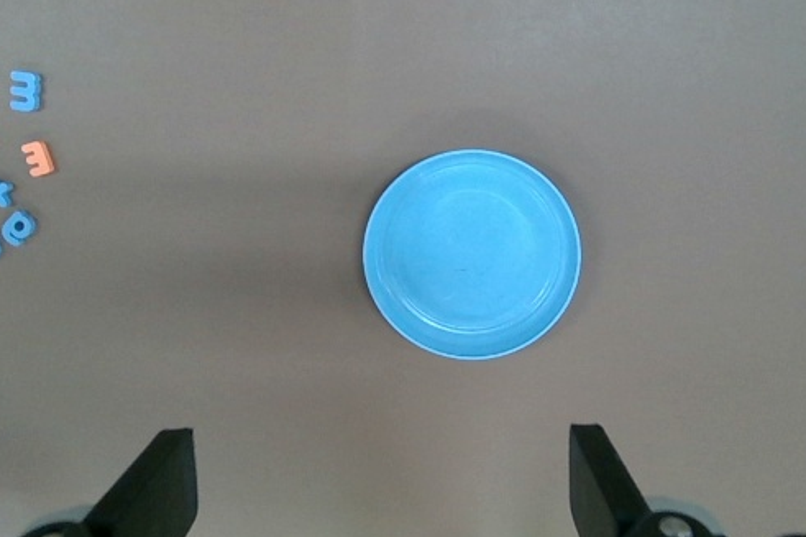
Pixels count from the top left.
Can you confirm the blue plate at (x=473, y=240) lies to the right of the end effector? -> yes
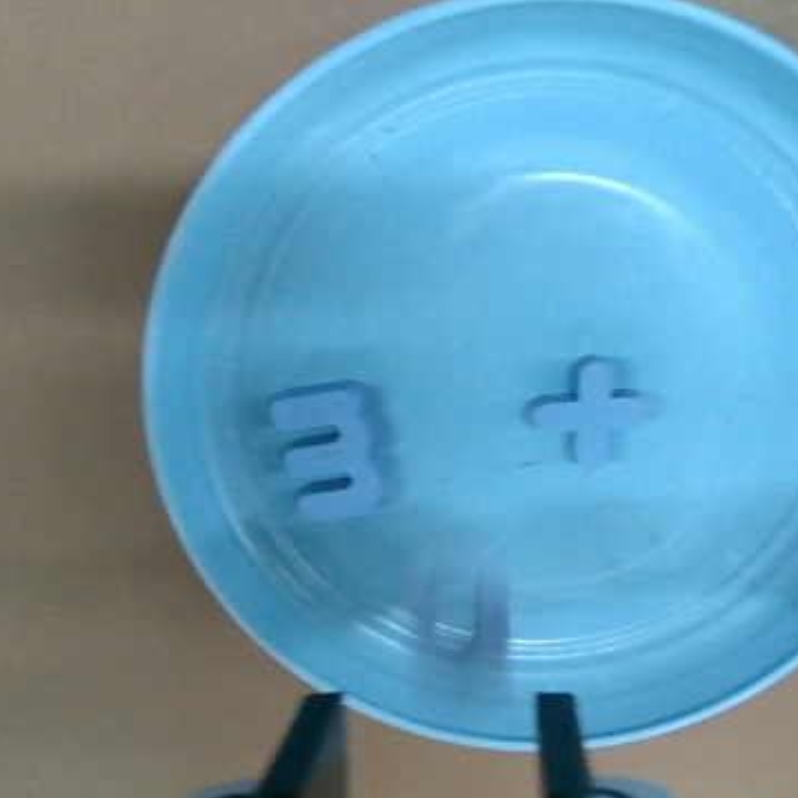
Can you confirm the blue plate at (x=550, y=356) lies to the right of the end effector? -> yes
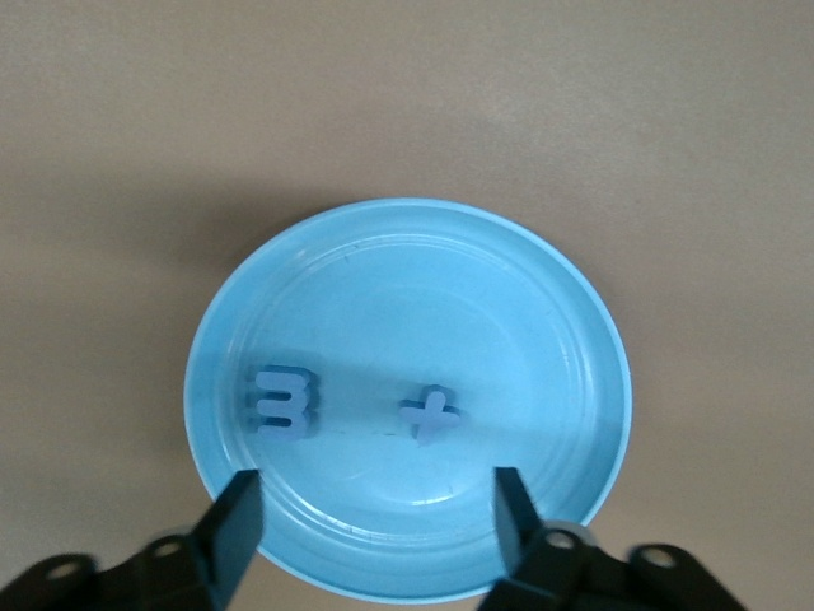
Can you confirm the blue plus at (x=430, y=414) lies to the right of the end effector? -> yes
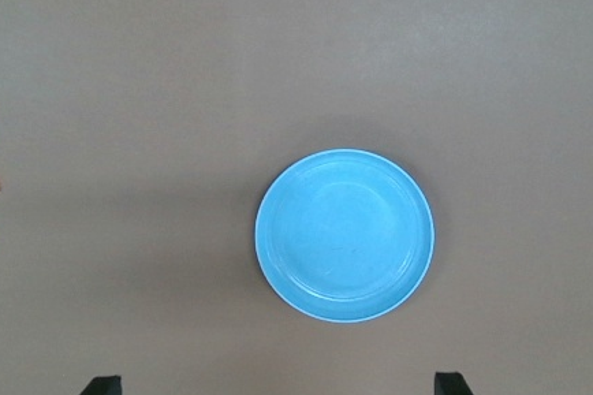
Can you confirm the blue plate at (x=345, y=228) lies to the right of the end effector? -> yes
